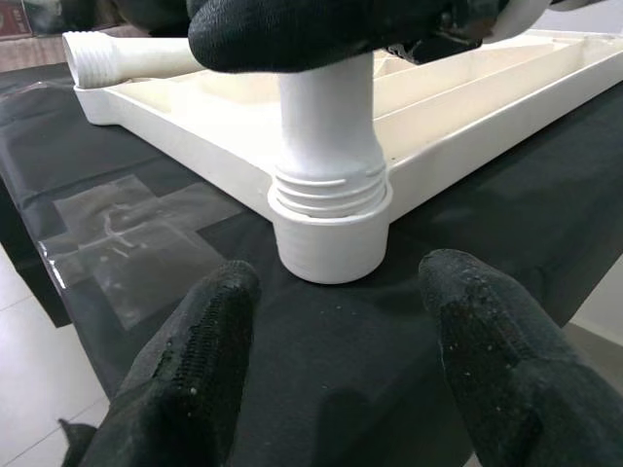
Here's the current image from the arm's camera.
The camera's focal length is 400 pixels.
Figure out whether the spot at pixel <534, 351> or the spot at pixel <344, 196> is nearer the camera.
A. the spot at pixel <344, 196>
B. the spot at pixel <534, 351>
B.

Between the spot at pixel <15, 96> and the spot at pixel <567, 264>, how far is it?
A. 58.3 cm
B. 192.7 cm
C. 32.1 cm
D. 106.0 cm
A.

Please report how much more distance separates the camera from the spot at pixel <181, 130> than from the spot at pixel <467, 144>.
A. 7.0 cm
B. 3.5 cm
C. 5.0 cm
B.

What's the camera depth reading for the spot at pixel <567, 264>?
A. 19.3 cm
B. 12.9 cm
A.

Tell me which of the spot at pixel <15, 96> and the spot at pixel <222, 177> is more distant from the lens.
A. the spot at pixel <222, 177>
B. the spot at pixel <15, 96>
B.

